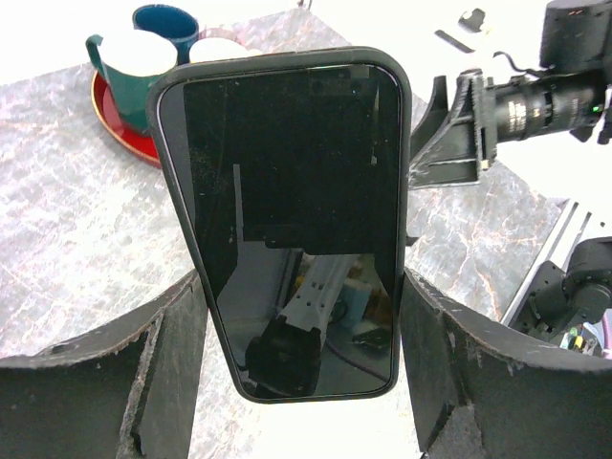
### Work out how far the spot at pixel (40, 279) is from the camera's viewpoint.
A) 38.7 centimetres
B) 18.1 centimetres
A

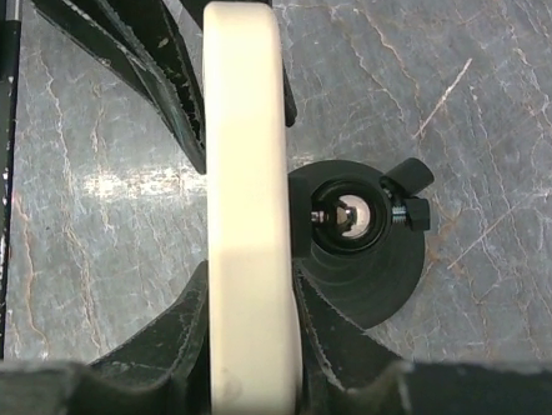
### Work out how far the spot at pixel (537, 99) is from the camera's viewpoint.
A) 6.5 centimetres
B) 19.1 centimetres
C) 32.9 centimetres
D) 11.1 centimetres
C

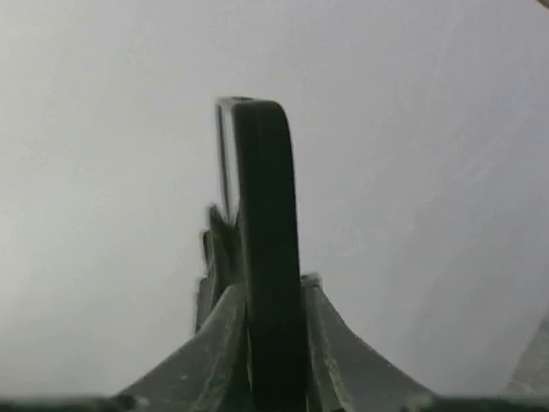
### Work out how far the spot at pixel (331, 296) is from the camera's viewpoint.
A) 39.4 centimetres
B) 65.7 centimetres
B

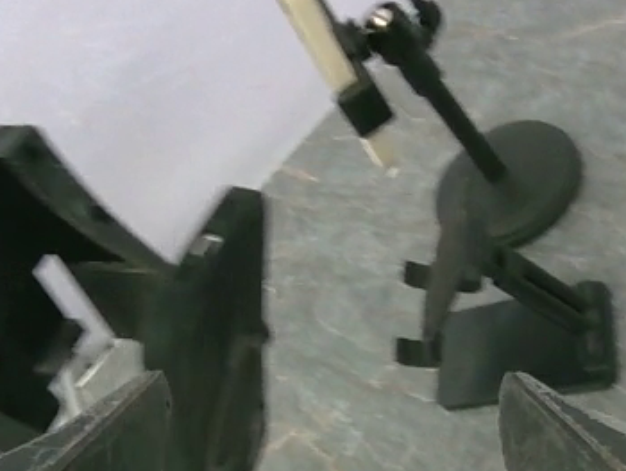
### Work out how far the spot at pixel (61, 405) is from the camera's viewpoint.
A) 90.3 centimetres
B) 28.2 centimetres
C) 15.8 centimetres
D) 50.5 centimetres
B

